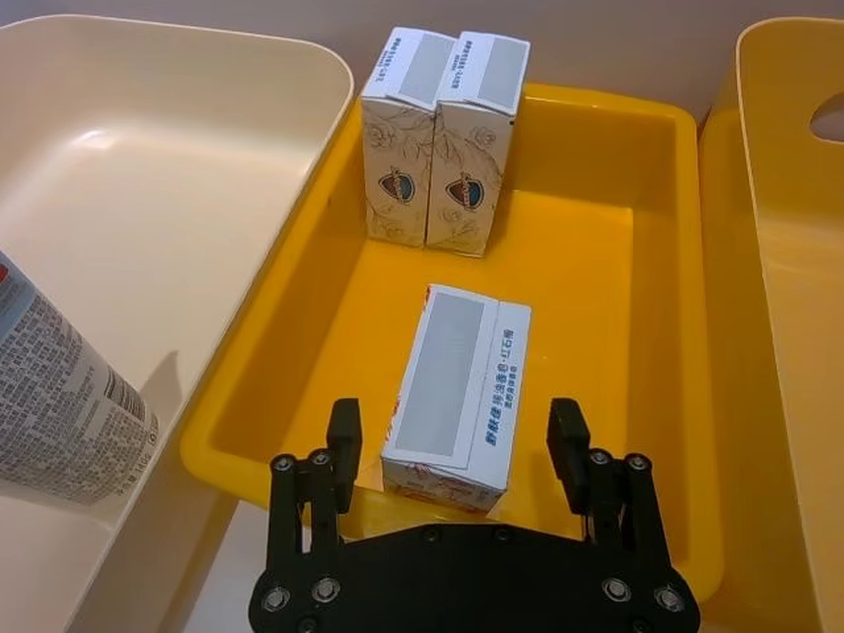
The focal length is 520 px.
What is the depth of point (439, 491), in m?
0.155
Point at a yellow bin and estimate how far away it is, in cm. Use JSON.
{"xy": [772, 178], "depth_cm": 29.5}
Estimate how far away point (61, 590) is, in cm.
22.1
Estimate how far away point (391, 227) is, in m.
0.300
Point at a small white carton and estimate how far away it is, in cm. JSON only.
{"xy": [446, 451], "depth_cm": 14.2}
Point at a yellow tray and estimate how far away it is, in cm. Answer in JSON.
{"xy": [596, 238], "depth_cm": 31.6}
